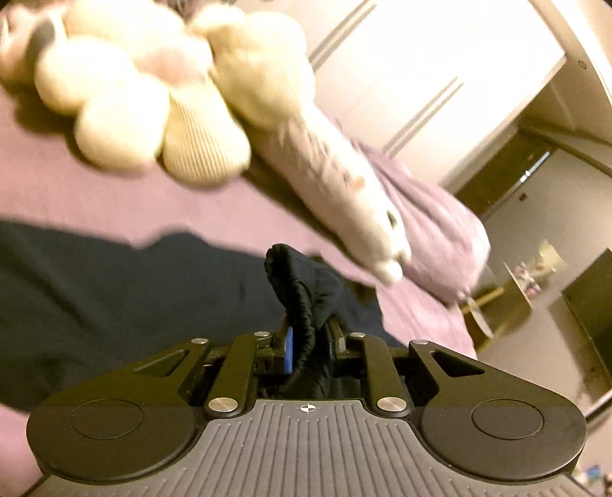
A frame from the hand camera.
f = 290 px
In terms of distance from the camera, does the cream plush toy located at (153, 96) exceed the long pink plush located at (336, 183)? (Y/N)
Answer:
N.
What's nearer the camera in this picture, the purple pillow located at (432, 213) or the purple bed located at (77, 191)? Tell me briefly.
Answer:
The purple bed, by the look of it.
Which one is less deep in the scene, the point at (504, 198) or the dark blue garment located at (115, 298)? Tell me briefly.
Answer:
Looks like the dark blue garment located at (115, 298).
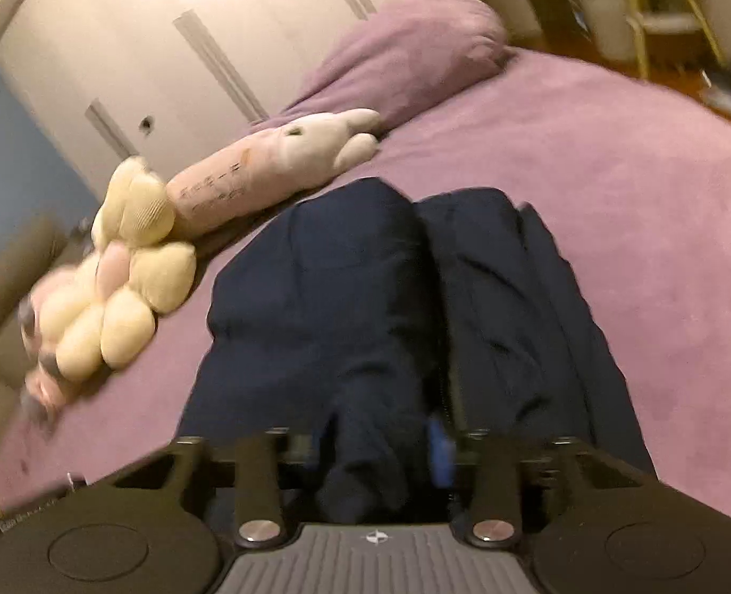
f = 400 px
In terms of distance from the camera, does the cream plush toy located at (122, 291) exceed the point at (77, 147)? (Y/N)
Answer:
N.
What's nearer the camera in this picture, the point at (126, 152) or the long pink plush toy located at (276, 164)? Reply in plain English.
Answer:
The long pink plush toy located at (276, 164), by the look of it.
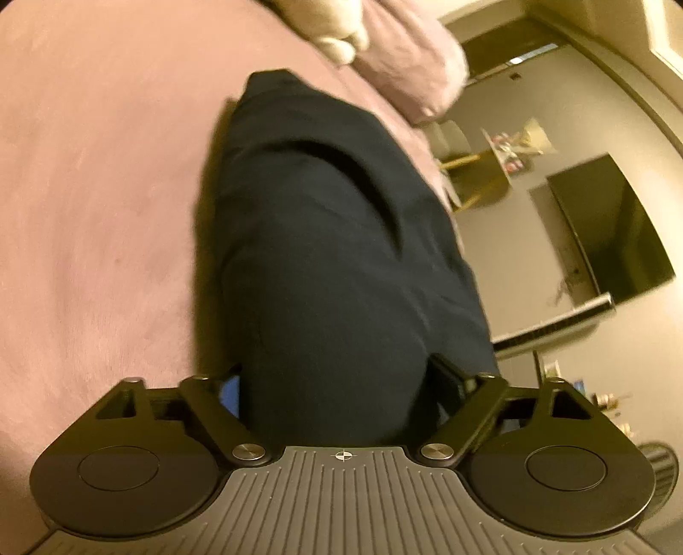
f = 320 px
In terms of distance from the camera, does the point at (552, 362) exceed the point at (532, 154)? (Y/N)
Answer:
N.
What's nearer the camera in this picture, the point at (415, 46) or the point at (470, 80)? Tell me briefly.
Answer:
The point at (415, 46), by the look of it.
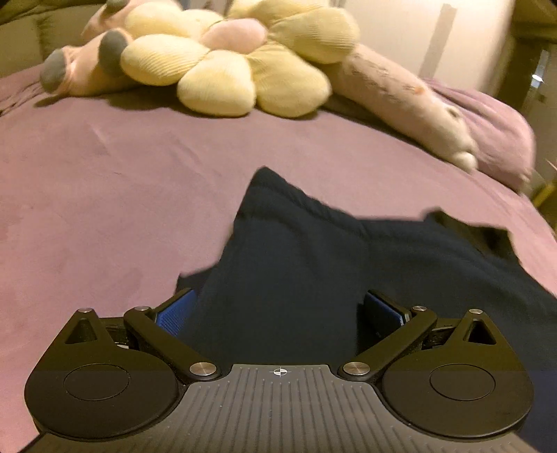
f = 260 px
In terms of distance from the camera, does the purple bed cover located at (104, 209) exceed the yellow flower cushion located at (226, 59)? (Y/N)
Answer:
N.
What's nearer the camera in this picture, the point at (180, 83) or the point at (234, 374)? Tell me briefly.
Answer:
The point at (234, 374), by the look of it.
